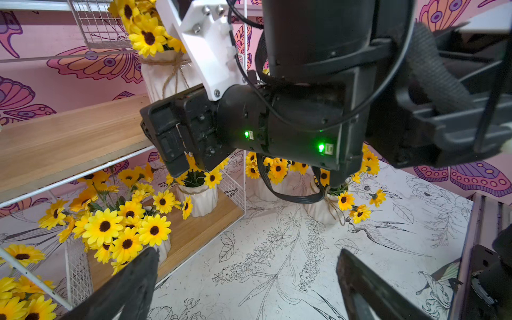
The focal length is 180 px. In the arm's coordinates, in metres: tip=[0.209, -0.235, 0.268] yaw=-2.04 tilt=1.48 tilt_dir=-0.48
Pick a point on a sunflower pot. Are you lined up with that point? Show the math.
Sunflower pot: at (203, 196)
Going straight down, the gripper lands: below the image
Gap right in the image ≈ -0.093 m
Gap up in the image ≈ 0.231 m
Image right, in the arm's axes = (cos(yaw), sin(yaw)) = (cos(-2.04), sin(-2.04)) = (-0.452, -0.892)
Image up, in the arm's axes = (-sin(yaw), cos(yaw)) = (0.892, -0.452)
Move = gap right · image right + gap up · image up = -0.093 · (-0.452, -0.892) + 0.231 · (0.892, -0.452) = (0.248, -0.021) m
New position = tip + move = (0.209, -0.235) + (0.248, -0.021) = (0.457, -0.256) m
Length of the move = √(0.248² + (-0.021)²) = 0.249 m
Lined up (within 0.02 m)? 0.249 ≥ 0.02, so no
